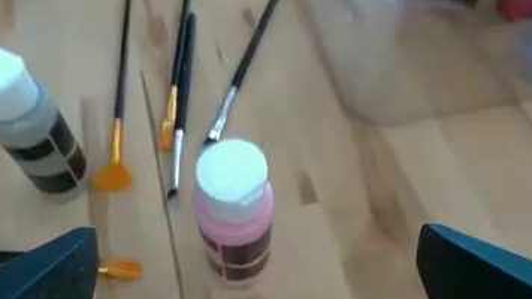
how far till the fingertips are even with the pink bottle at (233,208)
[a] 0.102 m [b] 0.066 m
[b] 0.066 m
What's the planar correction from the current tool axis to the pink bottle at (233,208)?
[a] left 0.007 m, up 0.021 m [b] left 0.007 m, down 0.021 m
[b] left 0.007 m, down 0.021 m
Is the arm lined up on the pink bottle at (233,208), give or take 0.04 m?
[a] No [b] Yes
[b] Yes
